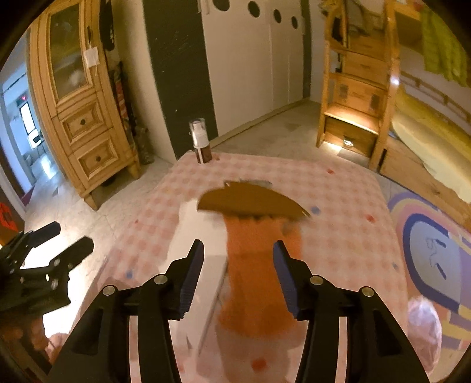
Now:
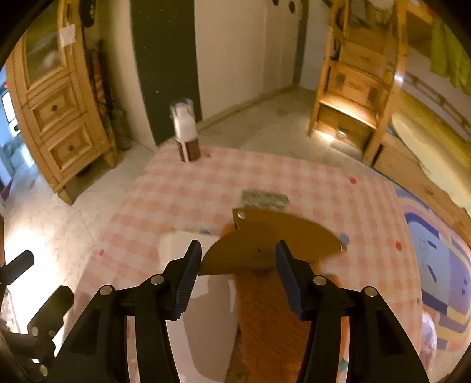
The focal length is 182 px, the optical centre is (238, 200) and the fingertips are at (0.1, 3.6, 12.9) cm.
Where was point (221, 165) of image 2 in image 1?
[226, 165]
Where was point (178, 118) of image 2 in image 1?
[195, 131]
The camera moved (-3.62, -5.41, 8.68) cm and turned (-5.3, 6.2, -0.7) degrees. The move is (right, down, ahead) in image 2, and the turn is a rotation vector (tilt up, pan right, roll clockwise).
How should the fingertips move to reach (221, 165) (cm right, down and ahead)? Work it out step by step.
Same point in image 1: (226, 165)
Lens distortion: small
Corrected for the turn = (226, 165) rotated by (5.3, -6.2, 0.7) degrees = (206, 146)
Parallax in y = 146 - 165 = -19 px
Pixels from centre = 146 - 200 = -54 px
Depth = (focal length · move down - pixels from centre · move ahead) / parallax = (182 · (-5.41) - (-54) · 8.68) / (-19) = (-984.62 - (-468.72)) / (-19) = -515.9 / (-19) = 27.2 cm
Right of the camera ≈ -2.5 cm
Down from the camera ≈ -5.4 cm
From the fingertips = (right, down, depth) - fingertips = (-2.5, -5.4, 27.2) - (0.1, 3.6, 12.9) = (-2.6, -9.0, 14.3) cm
Between the fingers? no
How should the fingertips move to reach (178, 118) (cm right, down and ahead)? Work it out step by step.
Same point in image 1: (195, 131)
Lens distortion: too large to triangulate
Depth ≈ 21.8 cm
Right of the camera ≈ -8.0 cm
Down from the camera ≈ -11.1 cm
From the fingertips = (right, down, depth) - fingertips = (-8.0, -11.1, 21.8) - (0.1, 3.6, 12.9) = (-8.1, -14.7, 8.9) cm
Between the fingers? no
